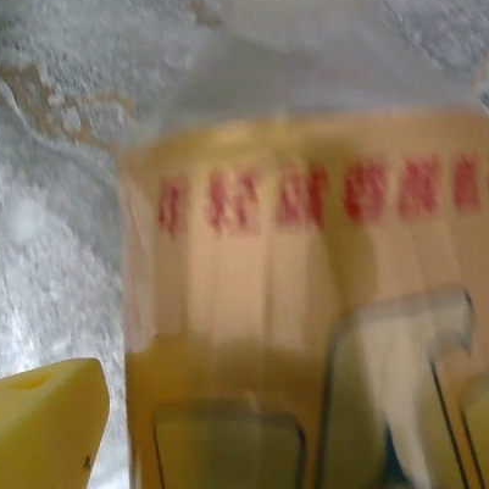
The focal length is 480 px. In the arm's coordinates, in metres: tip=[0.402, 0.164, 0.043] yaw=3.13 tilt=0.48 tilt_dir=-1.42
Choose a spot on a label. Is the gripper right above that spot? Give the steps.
Label: at (320, 209)
Going straight down, the gripper lands at: (302, 377)
Offset right in the image ≈ 0.006 m
Offset up in the image ≈ 0.033 m
Image right, in the arm's axes = (cos(yaw), sin(yaw)) = (cos(3.13), sin(3.13)) = (-1.000, 0.012)
Image up, in the arm's axes = (-sin(yaw), cos(yaw)) = (-0.012, -1.000)
Move = offset right · image right + offset up · image up = 0.006 · (-1.000, 0.012) + 0.033 · (-0.012, -1.000) = (-0.006, -0.033) m
Target = tip + move = (0.402, 0.164) + (-0.006, -0.033) = (0.396, 0.131) m
Distance to move = √((-0.006)² + (-0.033)²) = 0.034 m
Lined up (within 0.02 m)? 0.034 ≥ 0.02, so no
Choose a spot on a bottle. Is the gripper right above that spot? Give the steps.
Bottle: at (320, 270)
Going straight down, the gripper lands at: (302, 377)
Offset right in the image ≈ 0.005 m
Offset up in the image ≈ 0.025 m
Image right, in the arm's axes = (cos(yaw), sin(yaw)) = (cos(3.13), sin(3.13)) = (-1.000, 0.012)
Image up, in the arm's axes = (-sin(yaw), cos(yaw)) = (-0.012, -1.000)
Move = offset right · image right + offset up · image up = 0.005 · (-1.000, 0.012) + 0.025 · (-0.012, -1.000) = (-0.005, -0.025) m
Target = tip + move = (0.402, 0.164) + (-0.005, -0.025) = (0.397, 0.139) m
Distance to move = √((-0.005)² + (-0.025)²) = 0.025 m
Lined up (within 0.02 m)? 0.025 ≥ 0.02, so no
